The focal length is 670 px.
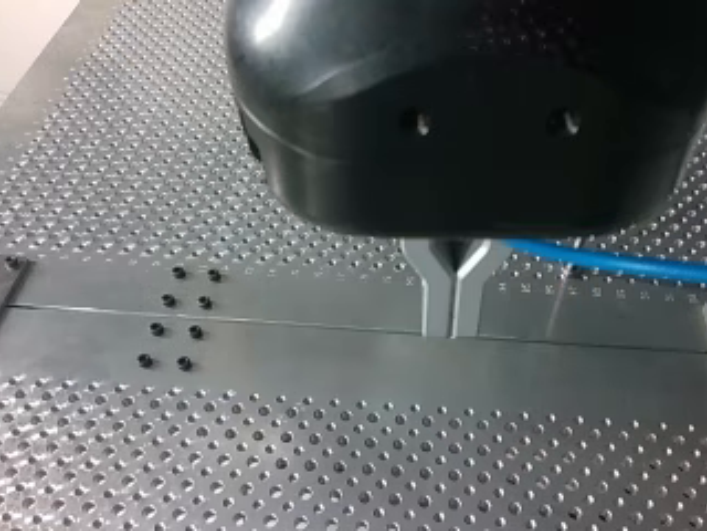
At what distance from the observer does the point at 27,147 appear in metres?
0.705

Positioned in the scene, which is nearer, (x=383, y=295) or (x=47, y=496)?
(x=47, y=496)

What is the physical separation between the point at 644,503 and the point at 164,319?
1.255 ft

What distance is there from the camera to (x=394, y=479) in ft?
1.485

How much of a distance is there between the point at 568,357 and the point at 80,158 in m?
0.505

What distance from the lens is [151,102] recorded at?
75.3 centimetres

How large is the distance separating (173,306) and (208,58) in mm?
372

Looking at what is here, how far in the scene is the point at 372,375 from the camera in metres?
0.509

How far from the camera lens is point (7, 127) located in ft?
2.392

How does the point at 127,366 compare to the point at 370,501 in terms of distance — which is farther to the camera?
the point at 127,366

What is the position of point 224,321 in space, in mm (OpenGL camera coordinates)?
(-104, -46, -550)

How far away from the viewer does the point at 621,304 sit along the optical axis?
1.793 ft

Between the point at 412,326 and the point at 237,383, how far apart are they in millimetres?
143

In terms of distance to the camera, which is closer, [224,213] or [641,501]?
[641,501]

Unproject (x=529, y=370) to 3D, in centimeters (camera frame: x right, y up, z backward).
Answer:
(13.5, -8.1, -50.7)

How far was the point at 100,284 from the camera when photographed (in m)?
0.579

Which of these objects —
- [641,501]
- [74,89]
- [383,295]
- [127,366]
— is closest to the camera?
[641,501]

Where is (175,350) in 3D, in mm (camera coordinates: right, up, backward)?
(-137, -66, -531)

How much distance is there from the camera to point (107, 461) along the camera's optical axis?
471 mm

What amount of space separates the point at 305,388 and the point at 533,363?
0.176 metres

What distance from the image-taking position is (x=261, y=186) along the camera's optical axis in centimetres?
65.7

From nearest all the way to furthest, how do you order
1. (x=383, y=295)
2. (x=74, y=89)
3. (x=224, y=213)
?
(x=383, y=295) → (x=224, y=213) → (x=74, y=89)

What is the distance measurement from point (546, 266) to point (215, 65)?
459mm
